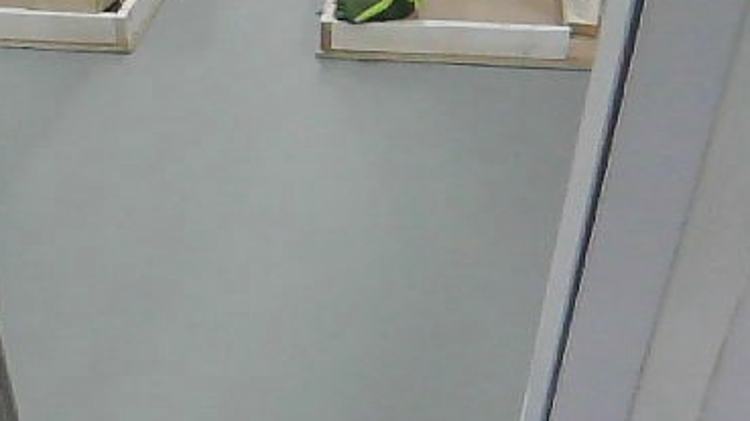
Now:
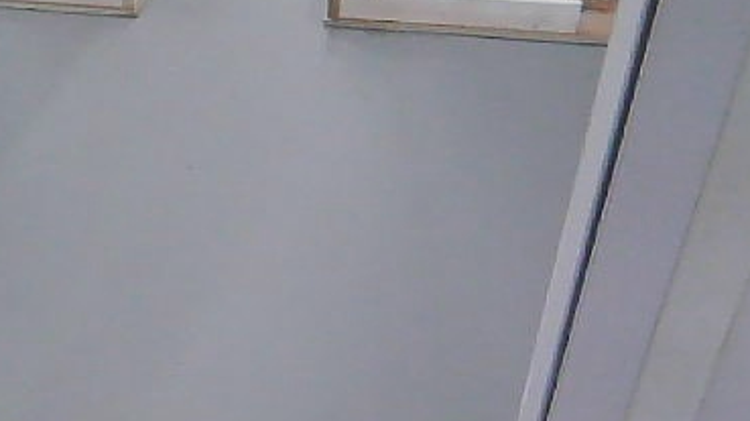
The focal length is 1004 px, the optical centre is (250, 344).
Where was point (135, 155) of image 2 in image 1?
[130, 189]
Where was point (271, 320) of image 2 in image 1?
[269, 350]
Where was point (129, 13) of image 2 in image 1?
[123, 49]
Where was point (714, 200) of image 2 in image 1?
[701, 222]
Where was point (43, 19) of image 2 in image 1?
[38, 57]
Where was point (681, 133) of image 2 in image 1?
[666, 157]
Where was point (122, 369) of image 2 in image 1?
[121, 402]
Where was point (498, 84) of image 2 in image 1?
[490, 111]
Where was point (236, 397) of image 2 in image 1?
out of view
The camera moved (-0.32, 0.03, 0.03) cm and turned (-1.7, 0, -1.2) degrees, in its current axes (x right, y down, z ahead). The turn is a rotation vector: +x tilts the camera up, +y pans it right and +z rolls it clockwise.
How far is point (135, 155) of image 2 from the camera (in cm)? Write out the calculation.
In image 1: (130, 189)
Lens distortion: small
Without the rotation = (130, 189) rotated by (1.7, 0, 1.2) degrees = (133, 156)
Parallax in x = 133 − 135 = -2 px, too small to triangulate
Depth by eye ≈ 214.5 cm
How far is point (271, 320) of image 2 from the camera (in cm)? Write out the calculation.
In image 1: (269, 350)
Lens distortion: small
Without the rotation = (269, 350) rotated by (1.7, 0, 1.2) degrees = (269, 321)
Parallax in x = 269 − 271 = -2 px, too small to triangulate
Depth by eye ≈ 172.3 cm
